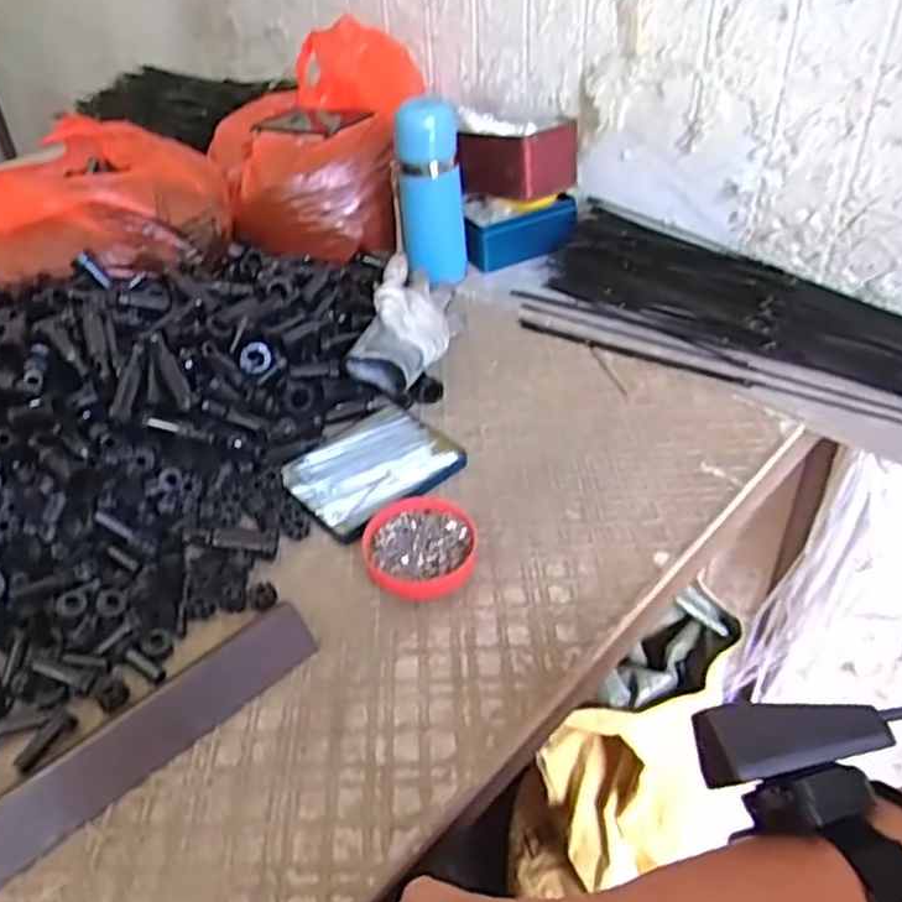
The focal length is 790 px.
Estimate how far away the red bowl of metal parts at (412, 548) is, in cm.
54.5
